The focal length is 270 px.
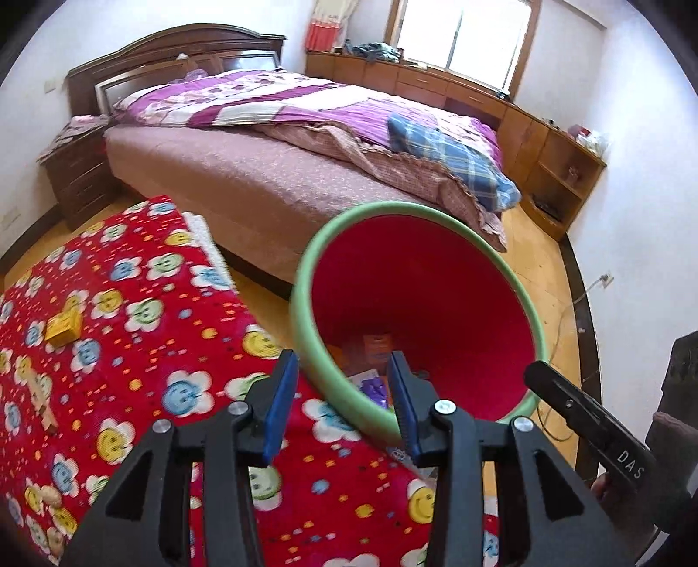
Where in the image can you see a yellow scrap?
[63,329]

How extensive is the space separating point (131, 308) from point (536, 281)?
165.4cm

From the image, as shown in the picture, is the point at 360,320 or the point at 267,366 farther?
the point at 360,320

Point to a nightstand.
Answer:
[74, 175]

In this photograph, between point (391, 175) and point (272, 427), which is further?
point (391, 175)

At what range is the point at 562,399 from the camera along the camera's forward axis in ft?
0.348

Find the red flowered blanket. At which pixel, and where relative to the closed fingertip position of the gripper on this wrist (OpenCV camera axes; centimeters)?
(131, 349), offset (-16.8, 1.3, 2.6)

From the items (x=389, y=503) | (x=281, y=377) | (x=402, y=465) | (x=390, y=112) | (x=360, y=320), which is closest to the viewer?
(x=281, y=377)

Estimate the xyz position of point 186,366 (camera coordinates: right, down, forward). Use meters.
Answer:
(-0.113, 0.055, 0.159)

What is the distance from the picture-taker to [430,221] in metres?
0.285

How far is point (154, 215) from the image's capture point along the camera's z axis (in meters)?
0.264

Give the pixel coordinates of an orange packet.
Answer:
(378, 345)

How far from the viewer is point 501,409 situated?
0.607 feet

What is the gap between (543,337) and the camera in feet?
0.672

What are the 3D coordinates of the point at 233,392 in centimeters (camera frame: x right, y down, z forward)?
(-7.2, 6.6, 15.2)

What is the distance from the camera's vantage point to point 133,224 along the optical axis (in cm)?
24.7

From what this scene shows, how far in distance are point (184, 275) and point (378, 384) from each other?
284 millimetres

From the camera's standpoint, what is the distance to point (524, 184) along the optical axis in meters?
1.899

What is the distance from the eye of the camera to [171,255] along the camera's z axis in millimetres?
223

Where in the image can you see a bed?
[262, 175]

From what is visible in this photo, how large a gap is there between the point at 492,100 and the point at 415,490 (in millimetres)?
2862

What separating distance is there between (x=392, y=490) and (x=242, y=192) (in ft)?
2.212

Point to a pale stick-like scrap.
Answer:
[39, 393]
